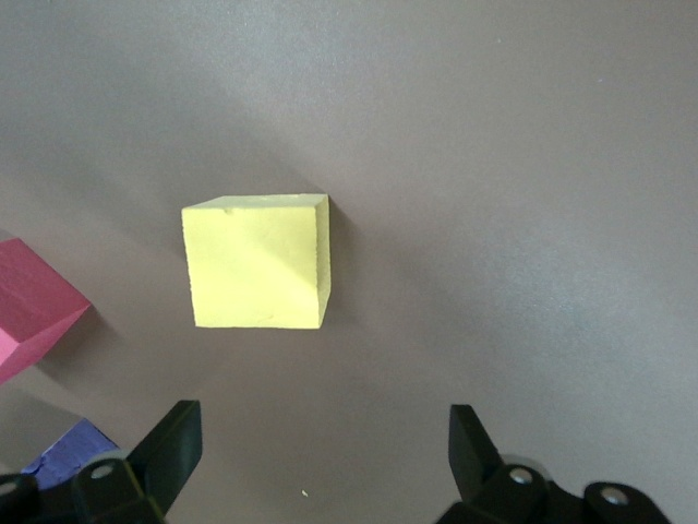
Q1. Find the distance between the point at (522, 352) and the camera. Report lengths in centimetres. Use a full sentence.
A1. Relative to the camera, the point at (522, 352) sits at a depth of 27.1 cm.

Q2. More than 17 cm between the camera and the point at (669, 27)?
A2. Yes.

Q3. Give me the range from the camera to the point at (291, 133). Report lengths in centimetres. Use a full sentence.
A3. The point at (291, 133) has a depth from the camera of 23.9 cm.

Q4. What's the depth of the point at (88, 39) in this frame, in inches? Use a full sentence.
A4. In this image, the depth of the point at (88, 39) is roughly 9.0 in.

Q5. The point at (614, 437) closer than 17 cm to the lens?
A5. No.

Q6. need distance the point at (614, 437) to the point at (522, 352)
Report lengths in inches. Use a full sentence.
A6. The 3D distance between the point at (614, 437) and the point at (522, 352) comes to 3.7 in.

